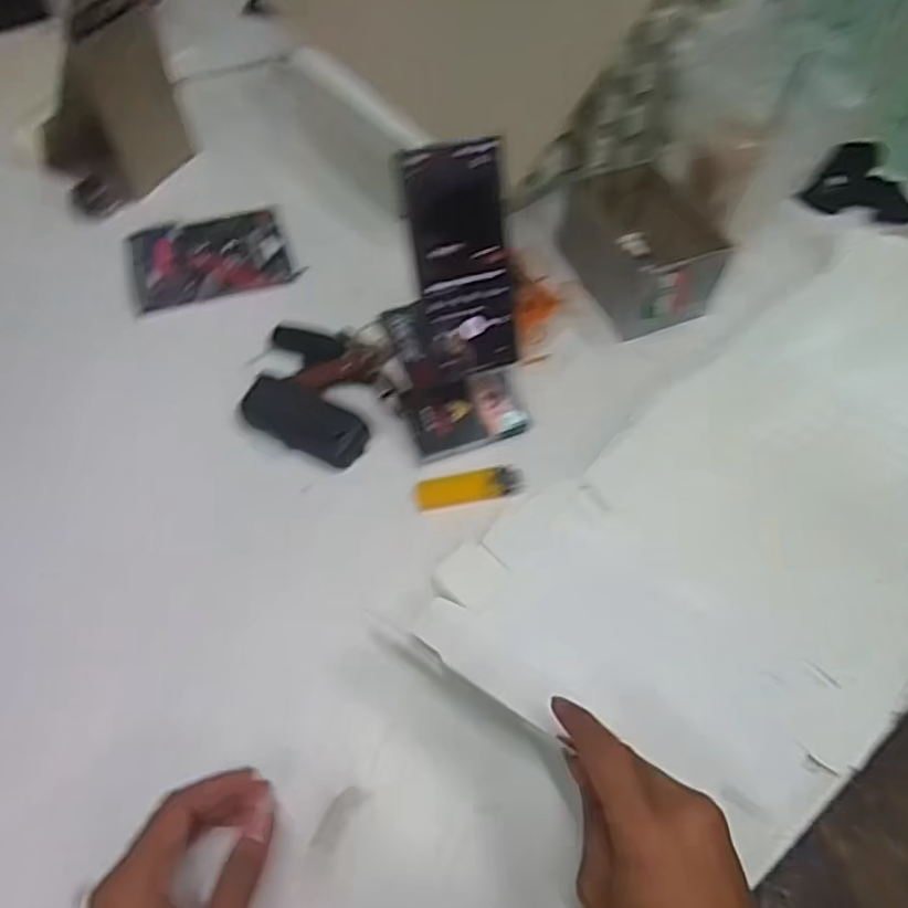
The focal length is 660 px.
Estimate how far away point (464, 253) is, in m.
0.469
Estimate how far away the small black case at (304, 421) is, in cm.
53.6
